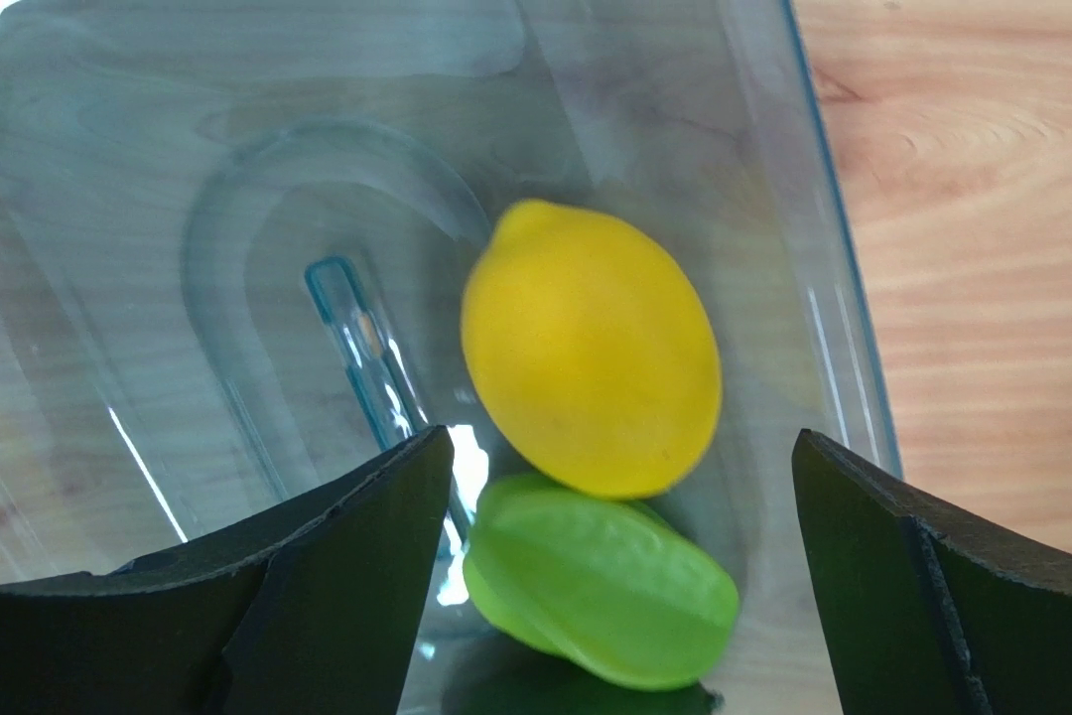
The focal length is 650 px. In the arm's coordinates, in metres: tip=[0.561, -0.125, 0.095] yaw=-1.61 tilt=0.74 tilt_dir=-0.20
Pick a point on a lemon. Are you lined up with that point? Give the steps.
Lemon: pixel (591, 350)
Going straight down, the gripper lands at: (612, 424)
Error right in the image ≈ -0.006 m
Error up in the image ≈ 0.020 m
Image right, in the arm's axes = (cos(yaw), sin(yaw)) = (cos(-1.61), sin(-1.61)) = (-0.039, -0.999)
Image up, in the arm's axes = (-sin(yaw), cos(yaw)) = (0.999, -0.039)
Move = error right * image right + error up * image up = -0.006 * (-0.039, -0.999) + 0.020 * (0.999, -0.039) = (0.020, 0.005) m
Target = tip + move = (0.561, -0.125) + (0.020, 0.005) = (0.581, -0.120) m
Distance to move = sqrt(0.020^2 + 0.005^2) = 0.021 m
Lined up (within 0.02 m)? 0.021 >= 0.02, so no
